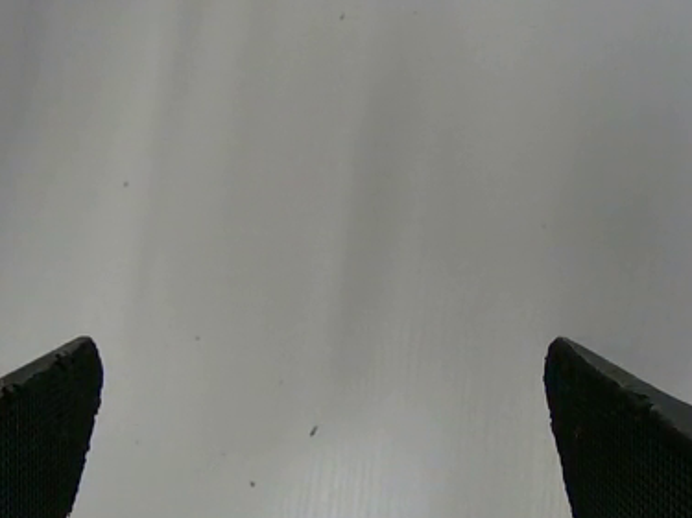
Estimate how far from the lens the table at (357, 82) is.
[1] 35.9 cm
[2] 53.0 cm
[1] 35.9 cm
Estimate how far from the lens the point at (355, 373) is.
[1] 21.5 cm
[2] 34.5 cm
[2] 34.5 cm
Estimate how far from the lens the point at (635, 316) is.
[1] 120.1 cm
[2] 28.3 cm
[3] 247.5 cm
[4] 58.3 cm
[2] 28.3 cm
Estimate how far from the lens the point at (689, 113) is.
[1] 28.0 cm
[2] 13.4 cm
[1] 28.0 cm
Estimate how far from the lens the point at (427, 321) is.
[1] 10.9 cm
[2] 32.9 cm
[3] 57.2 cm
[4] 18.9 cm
[2] 32.9 cm
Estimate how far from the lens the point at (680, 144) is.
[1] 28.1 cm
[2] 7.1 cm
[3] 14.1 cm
[1] 28.1 cm
